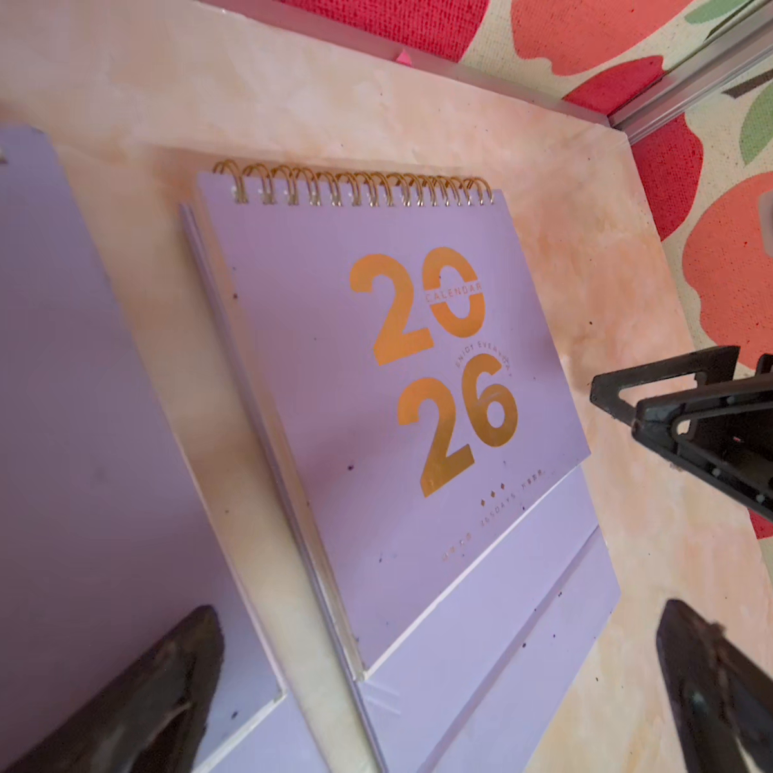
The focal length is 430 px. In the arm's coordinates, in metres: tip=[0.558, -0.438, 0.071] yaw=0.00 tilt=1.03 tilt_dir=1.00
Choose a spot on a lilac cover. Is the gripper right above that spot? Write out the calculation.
Lilac cover: at (404, 540)
Spot straight below the gripper: (351, 607)
Gap right in the image ≈ 0.018 m
Gap up in the image ≈ 0.017 m
Image right, in the arm's axes = (cos(yaw), sin(yaw)) = (cos(0.00), sin(0.00)) = (1.000, 0.000)
Image up, in the arm's axes = (-sin(yaw), cos(yaw)) = (0.000, 1.000)
Move = gap right × image right + gap up × image up = 0.018 × (1.000, 0.000) + 0.017 × (0.000, 1.000) = (0.018, 0.017) m
New position = tip + move = (0.558, -0.438) + (0.018, 0.017) = (0.576, -0.421) m
Length of the move = √(0.018² + 0.017²) = 0.025 m
Lined up (within 0.02 m)? 0.025 ≥ 0.02, so no
